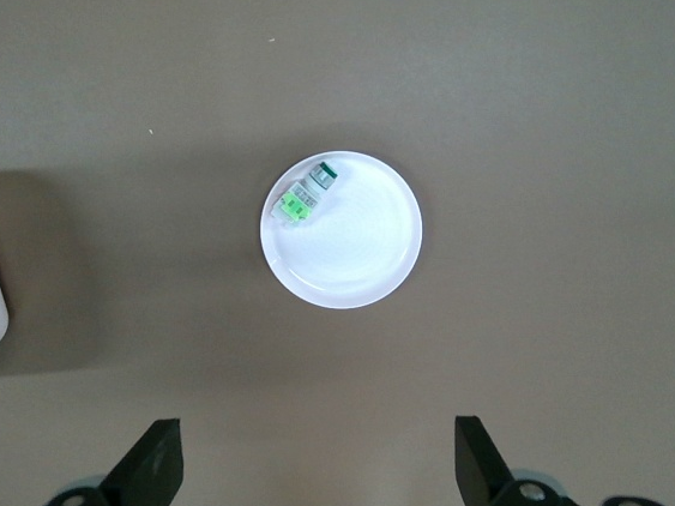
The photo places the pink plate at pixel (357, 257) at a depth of 0.554 m.
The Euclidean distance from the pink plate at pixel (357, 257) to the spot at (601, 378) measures 0.359 m.
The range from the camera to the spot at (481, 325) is 0.576 m.
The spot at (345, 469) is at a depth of 0.637 m.
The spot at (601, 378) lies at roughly 0.592 m from the camera.
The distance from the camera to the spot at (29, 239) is 0.558 m.
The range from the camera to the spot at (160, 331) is 0.587 m.
